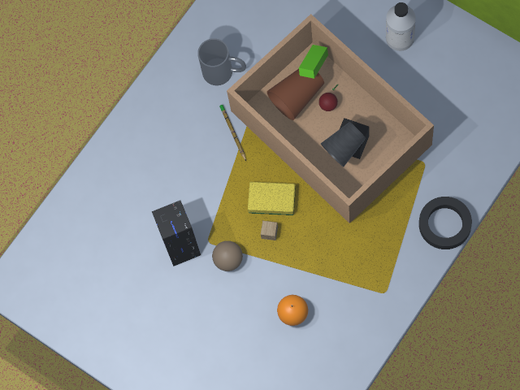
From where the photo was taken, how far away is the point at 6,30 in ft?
14.84

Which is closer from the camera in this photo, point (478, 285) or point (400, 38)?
point (400, 38)

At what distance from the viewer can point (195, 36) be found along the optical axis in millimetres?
3798

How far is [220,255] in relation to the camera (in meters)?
3.55

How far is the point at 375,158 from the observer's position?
12.035 ft

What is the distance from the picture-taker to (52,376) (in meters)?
4.19

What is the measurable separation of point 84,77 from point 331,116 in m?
1.00

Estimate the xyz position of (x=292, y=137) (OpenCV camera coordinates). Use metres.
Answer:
(0.072, -0.129, 3.697)

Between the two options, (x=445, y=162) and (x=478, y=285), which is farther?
(x=478, y=285)

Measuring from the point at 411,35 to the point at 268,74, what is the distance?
0.33 m

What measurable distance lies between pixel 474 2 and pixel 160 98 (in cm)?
74.3

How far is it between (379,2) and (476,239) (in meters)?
0.77

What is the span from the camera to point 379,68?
3.74m

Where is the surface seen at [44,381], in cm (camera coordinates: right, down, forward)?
(-55.0, 47.5, 419.0)

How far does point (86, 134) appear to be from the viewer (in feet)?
14.46

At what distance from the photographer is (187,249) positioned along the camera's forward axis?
3549 millimetres

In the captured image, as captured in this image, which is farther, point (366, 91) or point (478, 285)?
point (478, 285)
